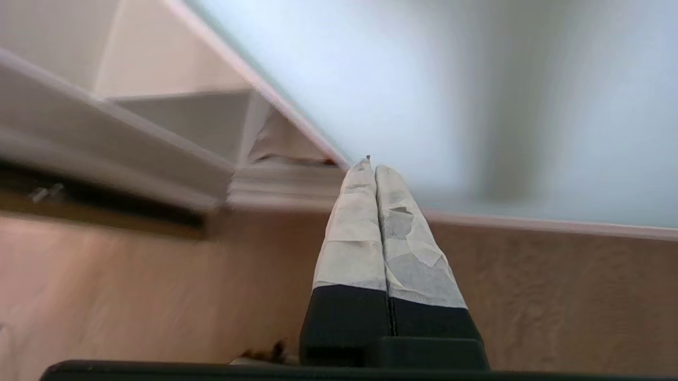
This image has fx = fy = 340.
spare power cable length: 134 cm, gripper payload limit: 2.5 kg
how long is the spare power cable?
The spare power cable is 134 cm long.

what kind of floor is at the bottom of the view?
It looks like a brown wood or wood-look floor.

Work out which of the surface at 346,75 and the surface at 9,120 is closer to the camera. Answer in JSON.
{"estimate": "surface at 346,75"}

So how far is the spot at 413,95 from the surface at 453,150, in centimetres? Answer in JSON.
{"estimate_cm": 15}

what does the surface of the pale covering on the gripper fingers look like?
It looks like wrinkled, overlapping strips of whitish tape.

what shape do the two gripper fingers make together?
a tapered wedge, narrow at the tip

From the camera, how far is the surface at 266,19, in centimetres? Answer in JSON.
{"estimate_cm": 28}

